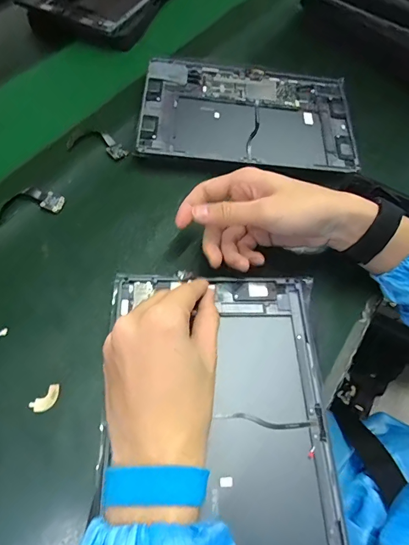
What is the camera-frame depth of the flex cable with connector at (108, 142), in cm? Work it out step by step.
Edges: (69, 138), (129, 153)
True size parallel to the image plane ≈ 7.2 cm
Size in pixels = √((129 - 69)² + (153 - 138)²) = 62 px
Focal length ≈ 390 px
Depth = focal length · true size / size in pixels = 390 · 7.2 / 62 = 45.3 cm
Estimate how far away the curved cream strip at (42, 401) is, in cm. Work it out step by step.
Edges: (32, 412), (60, 388)
True size parallel to the image plane ≈ 2.9 cm
Size in pixels = √((60 - 32)² + (412 - 388)²) = 37 px
Depth = focal length · true size / size in pixels = 390 · 2.9 / 37 = 30.6 cm
